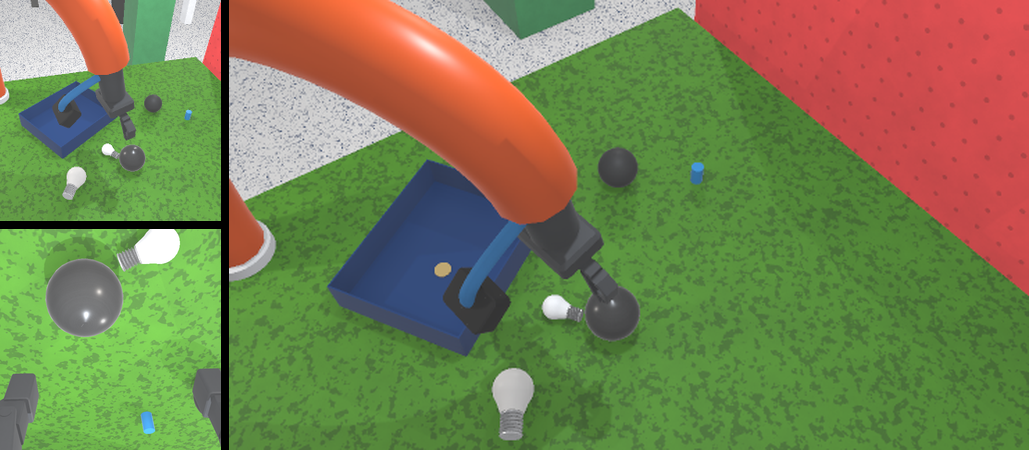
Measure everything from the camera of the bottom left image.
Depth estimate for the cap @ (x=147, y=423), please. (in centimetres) 42.8
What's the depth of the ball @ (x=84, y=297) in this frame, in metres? 0.211
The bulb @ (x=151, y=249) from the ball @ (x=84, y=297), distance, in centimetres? 6.7
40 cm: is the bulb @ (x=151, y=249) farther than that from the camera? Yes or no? no
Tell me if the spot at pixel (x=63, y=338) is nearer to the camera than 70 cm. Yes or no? yes
